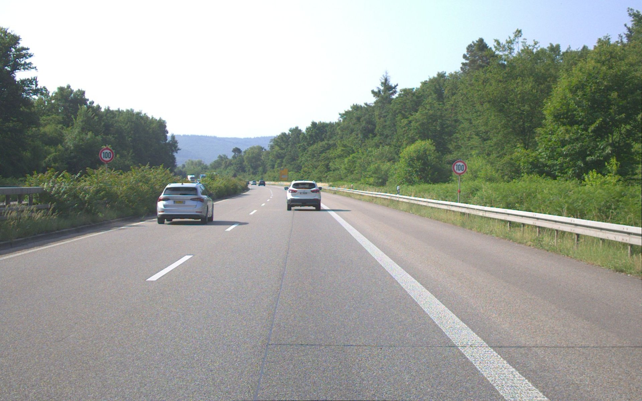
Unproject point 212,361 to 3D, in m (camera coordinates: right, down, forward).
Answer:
(-0.90, 1.39, 9.73)

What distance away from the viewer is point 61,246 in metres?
26.3

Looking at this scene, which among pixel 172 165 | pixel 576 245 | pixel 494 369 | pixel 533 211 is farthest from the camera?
pixel 172 165

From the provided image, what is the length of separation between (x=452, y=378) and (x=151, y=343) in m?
3.20

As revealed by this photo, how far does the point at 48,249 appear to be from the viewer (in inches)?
996

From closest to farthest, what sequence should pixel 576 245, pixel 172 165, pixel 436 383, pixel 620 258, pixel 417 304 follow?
pixel 436 383
pixel 417 304
pixel 620 258
pixel 576 245
pixel 172 165

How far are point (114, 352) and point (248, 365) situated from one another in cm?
142

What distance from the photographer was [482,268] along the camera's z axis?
20.5 meters

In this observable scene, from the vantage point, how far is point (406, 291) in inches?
624

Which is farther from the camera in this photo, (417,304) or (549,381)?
(417,304)

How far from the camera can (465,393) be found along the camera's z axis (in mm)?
8404

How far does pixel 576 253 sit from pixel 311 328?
1311 cm

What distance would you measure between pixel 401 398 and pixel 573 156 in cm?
4716

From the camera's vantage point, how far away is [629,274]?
19332mm

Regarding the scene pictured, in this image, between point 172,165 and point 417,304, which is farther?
point 172,165

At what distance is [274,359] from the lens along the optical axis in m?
9.88

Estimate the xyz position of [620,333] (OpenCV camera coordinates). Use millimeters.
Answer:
(3091, 1399, 11754)

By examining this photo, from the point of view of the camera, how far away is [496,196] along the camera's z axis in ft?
136

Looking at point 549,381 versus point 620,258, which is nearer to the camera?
point 549,381

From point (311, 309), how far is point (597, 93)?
1778 inches

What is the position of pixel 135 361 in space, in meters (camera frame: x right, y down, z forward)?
(-1.57, 1.40, 9.82)

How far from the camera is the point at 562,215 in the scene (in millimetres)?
29221

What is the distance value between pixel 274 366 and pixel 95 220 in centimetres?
2794
